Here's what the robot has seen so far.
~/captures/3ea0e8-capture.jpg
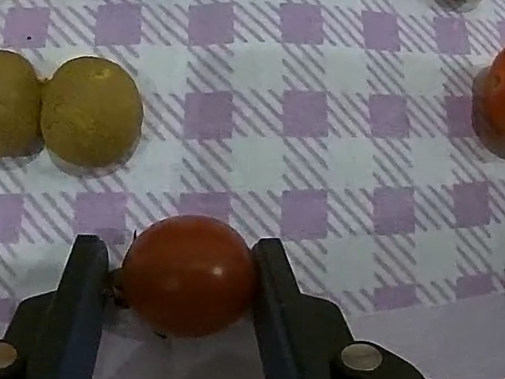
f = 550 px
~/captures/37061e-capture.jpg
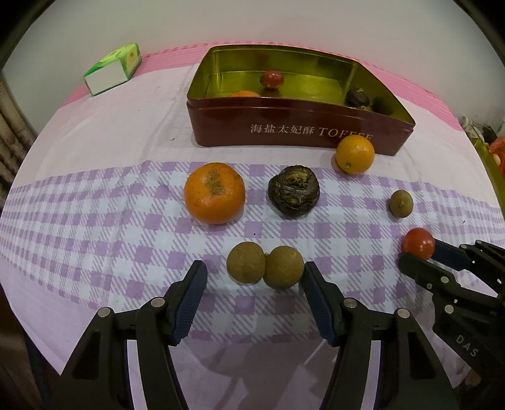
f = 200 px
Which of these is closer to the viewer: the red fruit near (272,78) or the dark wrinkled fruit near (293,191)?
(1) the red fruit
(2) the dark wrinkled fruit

2

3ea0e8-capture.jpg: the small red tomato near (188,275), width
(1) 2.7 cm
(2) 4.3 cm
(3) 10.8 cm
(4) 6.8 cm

1

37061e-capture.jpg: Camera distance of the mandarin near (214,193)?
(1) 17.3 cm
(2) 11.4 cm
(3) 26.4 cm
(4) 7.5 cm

2

